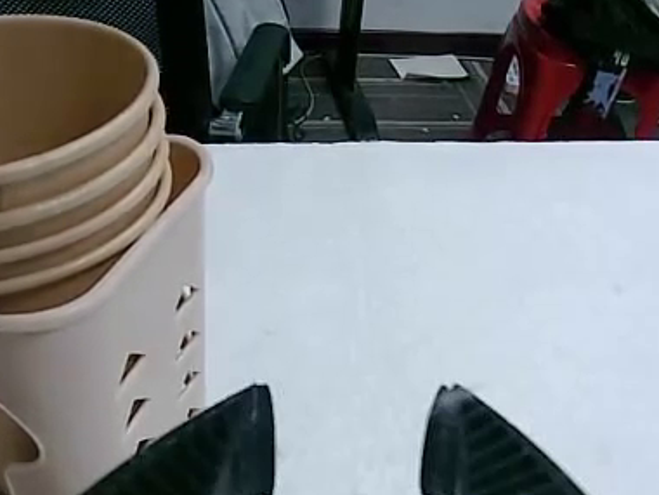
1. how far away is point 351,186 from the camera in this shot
about 462 mm
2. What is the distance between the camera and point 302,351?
about 357 mm
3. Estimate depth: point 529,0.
about 1480 mm
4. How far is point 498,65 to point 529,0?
about 182 mm
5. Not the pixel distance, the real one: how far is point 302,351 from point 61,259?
about 215 mm
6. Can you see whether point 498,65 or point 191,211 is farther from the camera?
point 498,65
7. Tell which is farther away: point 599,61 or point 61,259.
point 599,61
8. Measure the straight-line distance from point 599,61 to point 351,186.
about 1039 mm
